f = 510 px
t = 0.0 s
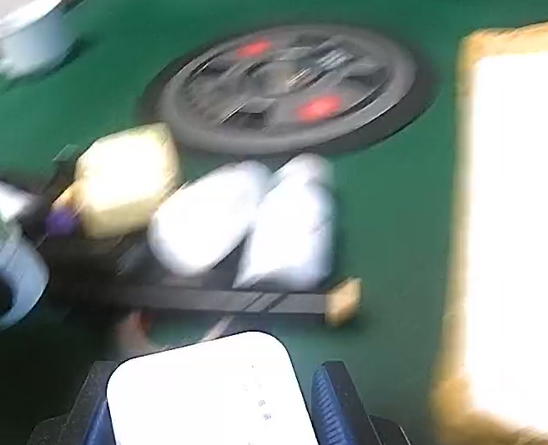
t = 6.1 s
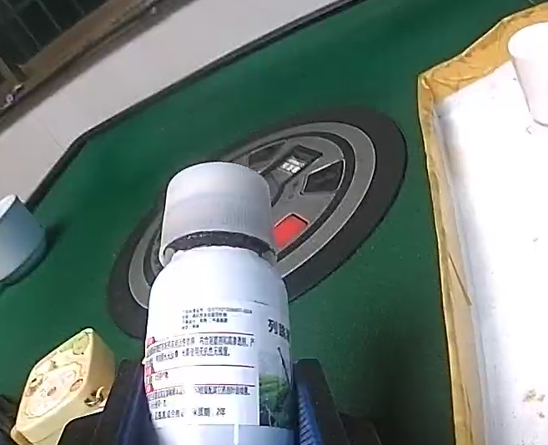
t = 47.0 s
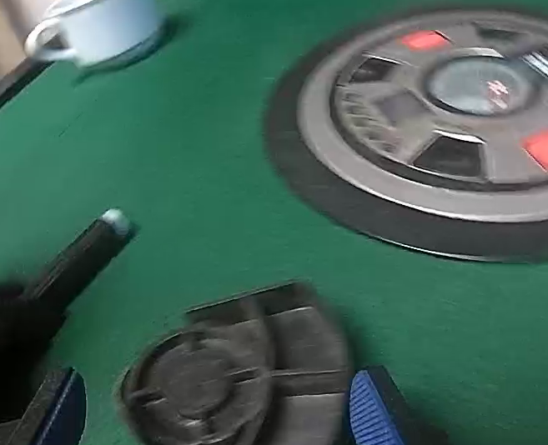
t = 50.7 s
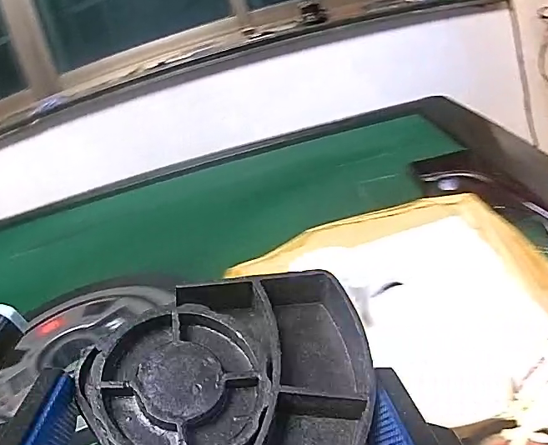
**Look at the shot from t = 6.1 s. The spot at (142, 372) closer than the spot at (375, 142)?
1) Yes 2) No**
1

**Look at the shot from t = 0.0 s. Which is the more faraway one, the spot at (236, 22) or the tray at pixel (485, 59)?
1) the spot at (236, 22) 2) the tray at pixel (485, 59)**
1

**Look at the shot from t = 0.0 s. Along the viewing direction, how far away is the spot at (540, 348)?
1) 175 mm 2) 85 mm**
1

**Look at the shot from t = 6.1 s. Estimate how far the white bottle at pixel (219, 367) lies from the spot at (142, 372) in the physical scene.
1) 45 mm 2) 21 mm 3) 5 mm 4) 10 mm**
2

